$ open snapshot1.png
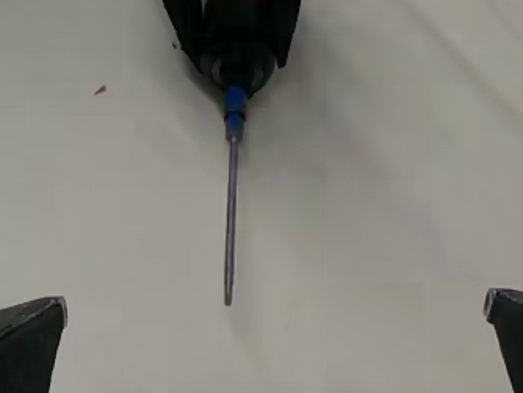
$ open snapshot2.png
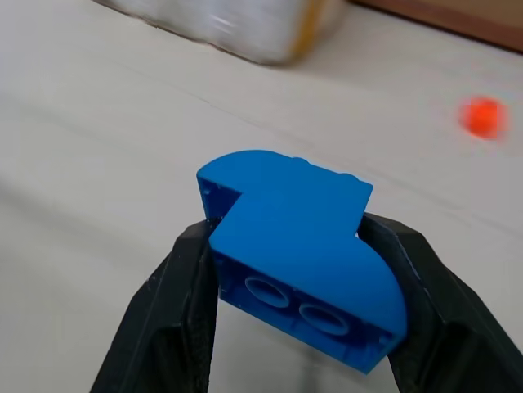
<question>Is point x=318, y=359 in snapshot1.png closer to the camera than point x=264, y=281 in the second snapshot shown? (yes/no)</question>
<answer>No</answer>
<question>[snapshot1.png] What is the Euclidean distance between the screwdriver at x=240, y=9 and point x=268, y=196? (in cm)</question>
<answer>8.1 centimetres</answer>
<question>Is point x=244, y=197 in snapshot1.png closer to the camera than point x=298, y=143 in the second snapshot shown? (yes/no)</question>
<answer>No</answer>
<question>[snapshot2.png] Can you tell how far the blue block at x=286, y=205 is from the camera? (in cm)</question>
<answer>8.4 centimetres</answer>
